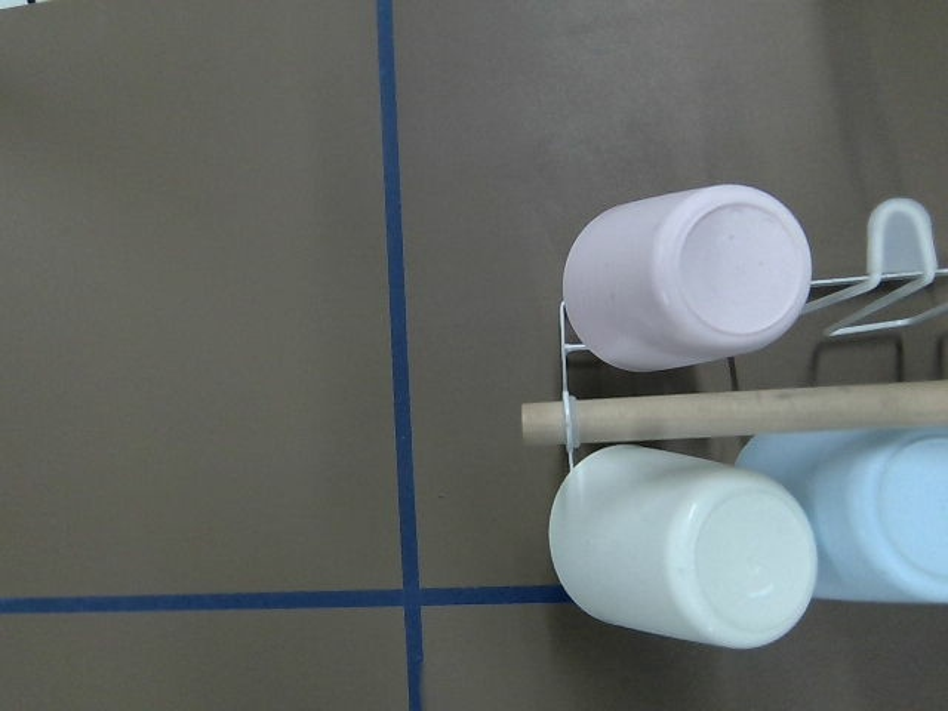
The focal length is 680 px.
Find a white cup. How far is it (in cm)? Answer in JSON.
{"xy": [679, 547], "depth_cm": 21.6}
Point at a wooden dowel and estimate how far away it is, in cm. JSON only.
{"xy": [896, 403], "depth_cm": 20.0}
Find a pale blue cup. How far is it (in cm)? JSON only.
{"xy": [870, 488], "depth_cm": 21.2}
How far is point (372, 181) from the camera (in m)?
0.415
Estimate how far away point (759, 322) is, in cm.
22.6
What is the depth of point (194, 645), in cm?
41.3
